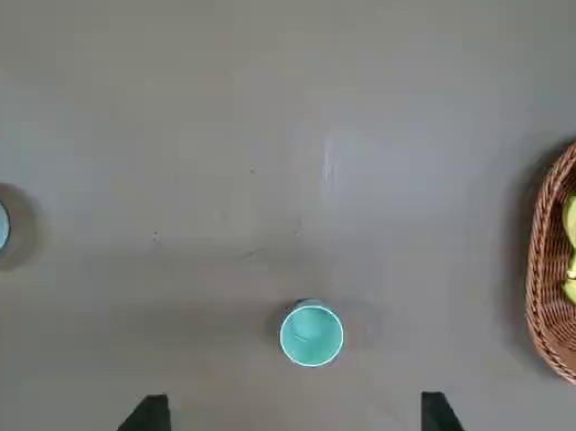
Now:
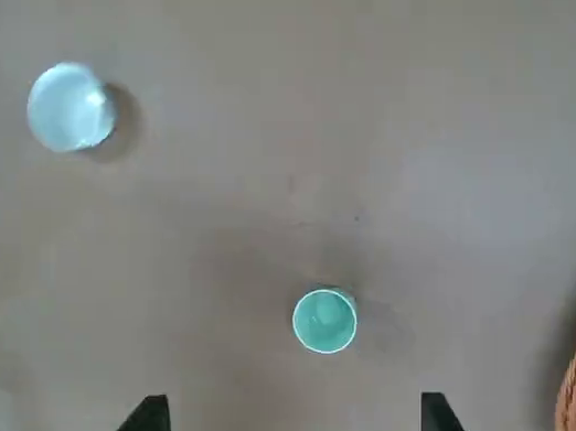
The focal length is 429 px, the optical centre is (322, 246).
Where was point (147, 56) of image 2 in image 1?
[19, 141]
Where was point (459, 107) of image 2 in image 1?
[355, 97]
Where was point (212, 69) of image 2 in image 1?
[99, 133]
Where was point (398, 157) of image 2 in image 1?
[318, 159]
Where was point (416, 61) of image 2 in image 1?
[301, 66]
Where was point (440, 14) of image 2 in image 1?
[308, 17]
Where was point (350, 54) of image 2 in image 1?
[236, 77]
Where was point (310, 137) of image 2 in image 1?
[227, 168]
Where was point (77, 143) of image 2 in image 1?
out of view
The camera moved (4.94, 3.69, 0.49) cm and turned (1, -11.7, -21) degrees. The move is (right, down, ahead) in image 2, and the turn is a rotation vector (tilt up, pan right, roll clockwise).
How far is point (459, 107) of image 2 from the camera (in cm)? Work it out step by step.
Match in image 1: (355, 97)
Lens distortion: small
With the camera's turn undone = (355, 97) rotated by (-1, 11.7, 21) degrees = (497, 137)
Disparity in x = 497 - 459 = 38 px
Pixels from centre = 497 - 322 = 175 px
Depth = (focal length * move right - pixels from centre * move ahead) / disparity = (429 * 4.94 - 175 * 0.49) / 38 = (2119.26 - 85.75) / 38 = 2033.51 / 38 = 53.5 cm
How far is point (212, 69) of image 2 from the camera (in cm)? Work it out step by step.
Match in image 1: (99, 133)
Lens distortion: small
With the camera's turn undone = (99, 133) rotated by (-1, 11.7, 21) degrees = (248, 96)
Disparity in x = 248 - 212 = 36 px
Pixels from centre = 248 - 322 = -74 px
Depth = (focal length * move right - pixels from centre * move ahead) / disparity = (429 * 4.94 - (-74) * 0.49) / 36 = (2119.26 - (-36.26)) / 36 = 2155.52 / 36 = 59.9 cm
